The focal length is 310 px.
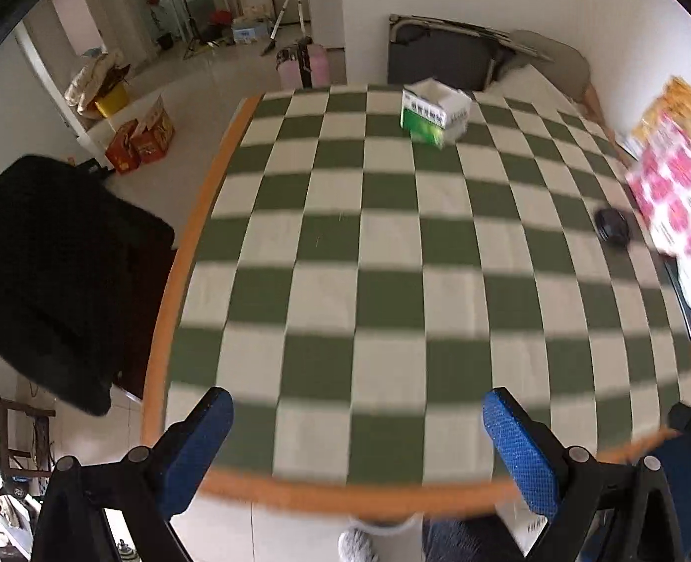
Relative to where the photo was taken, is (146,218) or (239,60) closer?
(146,218)

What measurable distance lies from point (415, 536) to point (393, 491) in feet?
2.514

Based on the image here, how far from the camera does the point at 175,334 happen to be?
337 millimetres

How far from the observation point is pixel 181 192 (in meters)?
1.513

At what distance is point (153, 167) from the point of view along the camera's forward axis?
1686 mm

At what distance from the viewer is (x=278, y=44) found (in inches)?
101.33

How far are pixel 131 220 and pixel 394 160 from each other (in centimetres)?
75.5

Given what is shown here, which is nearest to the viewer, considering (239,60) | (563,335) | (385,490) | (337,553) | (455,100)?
(385,490)

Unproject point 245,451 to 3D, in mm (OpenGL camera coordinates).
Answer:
(-106, -177, -270)

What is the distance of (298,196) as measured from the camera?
42.6 centimetres

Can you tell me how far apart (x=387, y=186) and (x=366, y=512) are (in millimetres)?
413

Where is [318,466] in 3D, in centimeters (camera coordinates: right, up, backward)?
(-2.9, -18.3, -26.2)

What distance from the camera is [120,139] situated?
4.822 feet

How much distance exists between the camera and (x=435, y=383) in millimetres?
294

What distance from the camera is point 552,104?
826 millimetres

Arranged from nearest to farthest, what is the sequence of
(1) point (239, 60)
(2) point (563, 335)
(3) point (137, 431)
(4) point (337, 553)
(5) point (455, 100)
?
1. (2) point (563, 335)
2. (5) point (455, 100)
3. (4) point (337, 553)
4. (3) point (137, 431)
5. (1) point (239, 60)

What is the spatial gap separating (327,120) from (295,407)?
49.1cm

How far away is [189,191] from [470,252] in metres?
1.614

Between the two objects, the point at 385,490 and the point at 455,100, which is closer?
the point at 385,490

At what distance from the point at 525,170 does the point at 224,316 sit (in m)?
0.526

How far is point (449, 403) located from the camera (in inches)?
11.13

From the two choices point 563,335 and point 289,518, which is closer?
point 563,335

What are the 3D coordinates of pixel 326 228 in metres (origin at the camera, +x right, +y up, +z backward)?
(-0.025, 0.068, -0.394)
